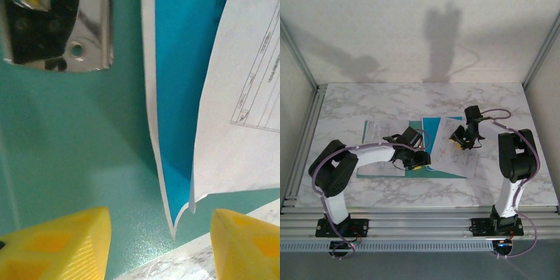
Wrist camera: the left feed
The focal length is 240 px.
1. In the end effector frame, what up/down move lines me up with the white sheet seen at 252,122? Answer in cm.
up 1.7 centimeters
2. The gripper tips — how far from the cyan sheet seen at 178,110? Answer in cm.
4.7 centimeters
3. The white sheet seen at 252,122, left of the hand or right of it?
right
4. How far do I need to slide sideways to line up with the dark teal folder seen at 44,152? Answer in cm.
left 4.1 centimeters
5. how much further forward from the gripper tips to the white sheet seen at 252,122
Answer in cm.
5.8 centimeters
6. What's the range from the camera to the dark teal folder seen at 44,152? Answer in cm.
8.3 centimeters
7. on the wrist cam picture how far up or down is the dark teal folder seen at 44,152 from where the fingers aim
Answer in cm.
up 3.0 centimeters
